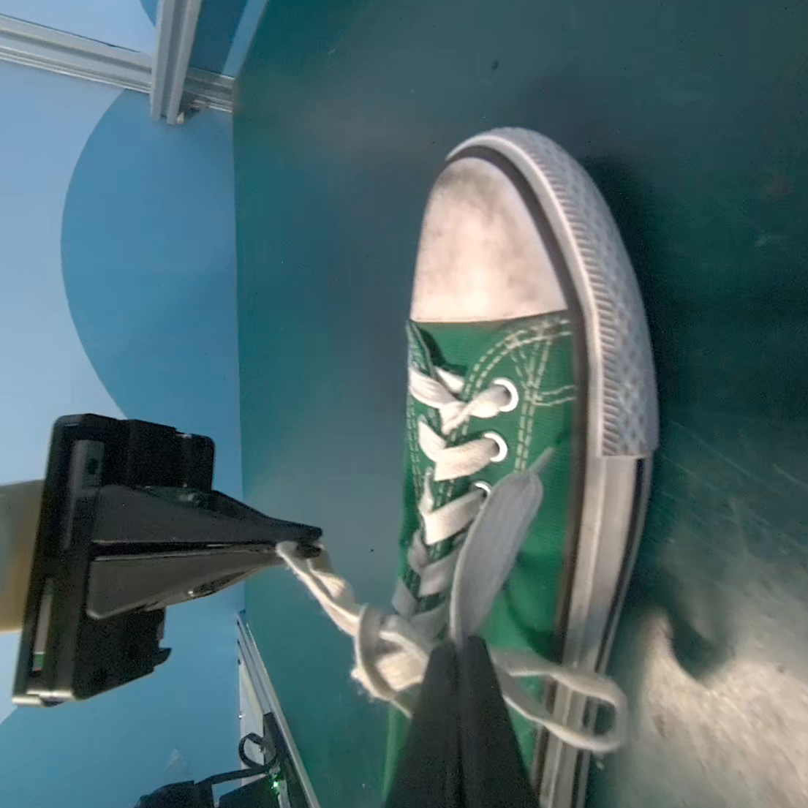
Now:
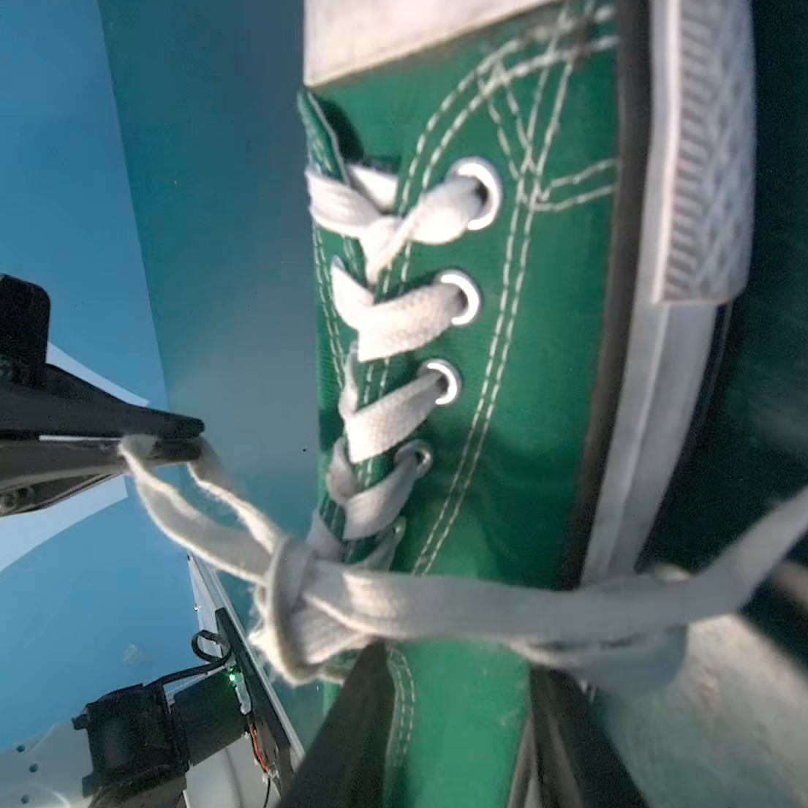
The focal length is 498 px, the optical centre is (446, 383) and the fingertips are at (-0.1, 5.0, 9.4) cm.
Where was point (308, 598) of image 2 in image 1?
[391, 642]
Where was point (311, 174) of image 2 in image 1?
[411, 368]
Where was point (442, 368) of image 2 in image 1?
[484, 486]
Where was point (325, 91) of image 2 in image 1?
[423, 326]
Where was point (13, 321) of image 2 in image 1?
[196, 464]
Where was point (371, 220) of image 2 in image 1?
[447, 400]
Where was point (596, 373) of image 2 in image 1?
[569, 492]
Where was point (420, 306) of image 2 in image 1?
[473, 450]
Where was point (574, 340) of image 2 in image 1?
[557, 474]
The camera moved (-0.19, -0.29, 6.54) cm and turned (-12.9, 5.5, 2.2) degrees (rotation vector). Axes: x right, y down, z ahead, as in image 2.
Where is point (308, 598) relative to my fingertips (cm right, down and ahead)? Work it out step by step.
In image 1: (391, 642)
Lens distortion: small, but non-square pixels can throw off triangulation
Estimated depth ≈ 9.1 cm
Right of the camera ≈ -2.5 cm
Down from the camera ≈ 3.7 cm
From the fingertips = (right, down, depth) - fingertips = (-2.5, 3.7, 9.1) - (-0.1, 5.0, 9.4) = (-2.4, -1.3, -0.3) cm
Between the fingers? maybe
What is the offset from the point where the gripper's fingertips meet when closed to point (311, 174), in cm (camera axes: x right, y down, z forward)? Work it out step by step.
In image 1: (411, 368)
Lens distortion: small, but non-square pixels can throw off triangulation
Estimated depth ≈ 9.8 cm
Right of the camera ≈ -2.6 cm
Down from the camera ≈ -3.8 cm
From the fingertips = (right, down, depth) - fingertips = (-2.6, -3.8, 9.8) - (-0.1, 5.0, 9.4) = (-2.5, -8.8, 0.4) cm
Between the fingers? no
